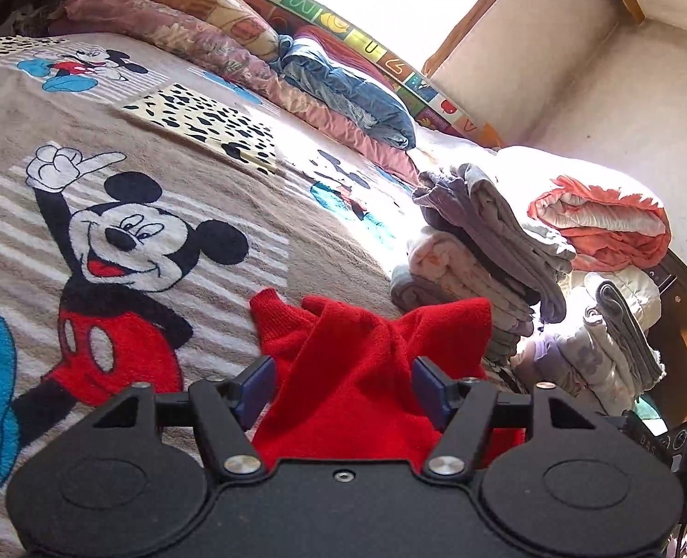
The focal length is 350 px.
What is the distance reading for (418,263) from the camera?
1.355 feet

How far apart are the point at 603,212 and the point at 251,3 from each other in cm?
149.7

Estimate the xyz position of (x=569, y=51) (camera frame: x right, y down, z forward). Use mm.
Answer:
(1303, -1329, 1338)

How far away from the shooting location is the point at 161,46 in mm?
742

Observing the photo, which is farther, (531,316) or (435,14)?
(435,14)

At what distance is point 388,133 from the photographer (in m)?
1.118

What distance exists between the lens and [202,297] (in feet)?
0.773

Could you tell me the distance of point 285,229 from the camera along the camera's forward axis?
38.3 centimetres

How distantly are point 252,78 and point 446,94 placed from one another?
40.92 inches

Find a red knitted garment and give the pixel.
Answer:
(357, 356)

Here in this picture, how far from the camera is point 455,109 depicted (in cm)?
150.5

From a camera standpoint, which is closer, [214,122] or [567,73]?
[214,122]

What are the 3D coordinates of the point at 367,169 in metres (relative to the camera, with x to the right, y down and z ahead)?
(0.068, -0.309, 0.942)

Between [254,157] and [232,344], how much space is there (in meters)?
0.369

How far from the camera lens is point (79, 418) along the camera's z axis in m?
0.121

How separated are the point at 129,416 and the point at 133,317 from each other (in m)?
0.133

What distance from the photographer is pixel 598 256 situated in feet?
2.561

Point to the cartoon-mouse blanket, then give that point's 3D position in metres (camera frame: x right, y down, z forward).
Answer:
(168,139), at (-0.230, -0.184, 0.385)

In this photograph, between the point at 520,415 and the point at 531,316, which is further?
the point at 531,316
